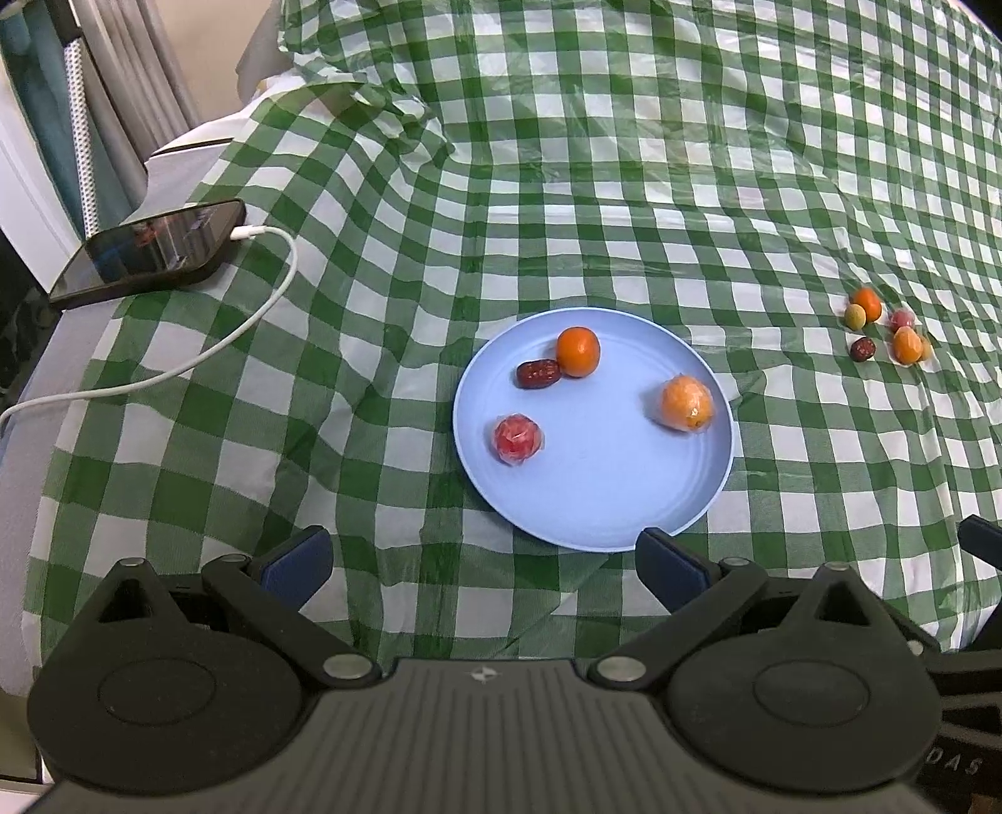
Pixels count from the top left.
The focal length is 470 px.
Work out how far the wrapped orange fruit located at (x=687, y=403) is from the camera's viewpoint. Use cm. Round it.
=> 30 centimeters
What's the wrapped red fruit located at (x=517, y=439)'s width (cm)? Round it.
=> 3 centimeters
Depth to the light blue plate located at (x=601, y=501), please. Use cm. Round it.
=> 30 centimeters
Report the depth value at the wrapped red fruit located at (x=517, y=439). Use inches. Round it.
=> 12 inches
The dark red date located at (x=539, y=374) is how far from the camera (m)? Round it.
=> 0.34 meters
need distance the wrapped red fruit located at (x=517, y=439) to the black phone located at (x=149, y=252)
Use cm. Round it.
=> 27 centimeters
